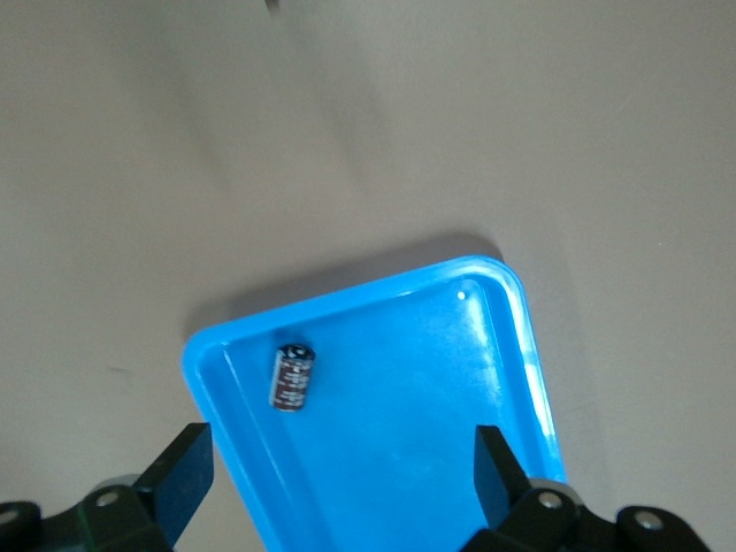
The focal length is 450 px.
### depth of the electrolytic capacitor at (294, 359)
around 33.6 cm

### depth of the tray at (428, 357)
around 35.6 cm

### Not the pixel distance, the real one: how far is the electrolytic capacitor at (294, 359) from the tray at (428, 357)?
around 10.5 cm

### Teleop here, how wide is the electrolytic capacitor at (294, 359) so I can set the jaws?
around 2.7 cm

